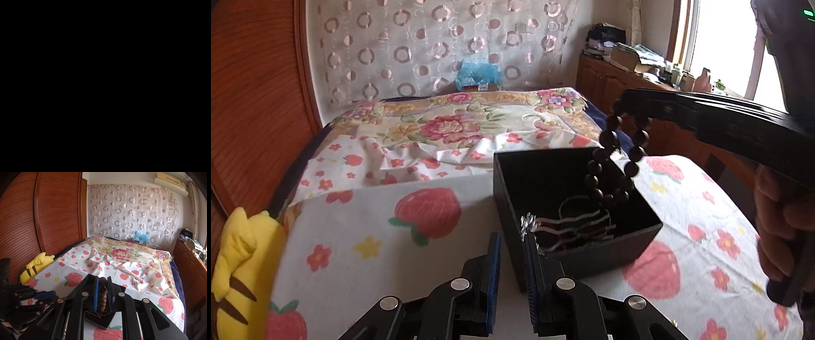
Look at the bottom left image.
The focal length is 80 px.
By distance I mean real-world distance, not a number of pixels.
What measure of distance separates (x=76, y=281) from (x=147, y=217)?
1.914 metres

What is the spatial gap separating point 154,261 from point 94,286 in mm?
1027

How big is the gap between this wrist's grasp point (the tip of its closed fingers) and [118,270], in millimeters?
623

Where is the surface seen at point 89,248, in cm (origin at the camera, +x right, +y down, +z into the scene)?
(-18.0, -13.8, 104.6)

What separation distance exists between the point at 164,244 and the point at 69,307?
213.6 centimetres

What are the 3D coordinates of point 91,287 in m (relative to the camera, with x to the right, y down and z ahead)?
(-0.015, 0.035, 0.093)

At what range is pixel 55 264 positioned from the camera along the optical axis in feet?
1.243

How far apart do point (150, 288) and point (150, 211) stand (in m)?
1.693

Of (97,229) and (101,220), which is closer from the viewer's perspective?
(101,220)

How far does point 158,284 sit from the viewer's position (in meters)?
0.487

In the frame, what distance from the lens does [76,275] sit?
31.9 cm

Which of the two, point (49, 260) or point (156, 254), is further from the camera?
point (156, 254)

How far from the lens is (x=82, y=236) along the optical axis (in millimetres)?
1342

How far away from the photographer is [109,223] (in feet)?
6.222

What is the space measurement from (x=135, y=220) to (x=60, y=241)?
1.630m

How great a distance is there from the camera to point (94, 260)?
0.863 meters

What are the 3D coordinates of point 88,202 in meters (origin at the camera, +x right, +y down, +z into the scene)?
(-0.410, -1.564, 1.766)

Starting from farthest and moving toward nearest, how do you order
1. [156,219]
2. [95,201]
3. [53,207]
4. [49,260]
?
[95,201] > [156,219] > [53,207] > [49,260]

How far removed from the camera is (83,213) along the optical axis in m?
1.830

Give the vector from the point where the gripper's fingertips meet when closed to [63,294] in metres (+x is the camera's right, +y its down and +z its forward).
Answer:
(-0.143, 0.090, 0.110)

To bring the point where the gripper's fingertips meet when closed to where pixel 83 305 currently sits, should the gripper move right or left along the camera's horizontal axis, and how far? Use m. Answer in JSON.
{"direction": "left", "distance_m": 0.021}

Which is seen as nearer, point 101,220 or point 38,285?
point 38,285

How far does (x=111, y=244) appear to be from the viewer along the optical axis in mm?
1243

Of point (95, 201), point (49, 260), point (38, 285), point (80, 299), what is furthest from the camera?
point (95, 201)

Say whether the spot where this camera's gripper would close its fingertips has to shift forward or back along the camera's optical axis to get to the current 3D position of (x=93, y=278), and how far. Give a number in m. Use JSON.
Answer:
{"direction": "forward", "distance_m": 0.119}

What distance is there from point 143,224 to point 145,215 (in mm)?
245

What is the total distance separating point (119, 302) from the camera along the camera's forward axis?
0.235 ft
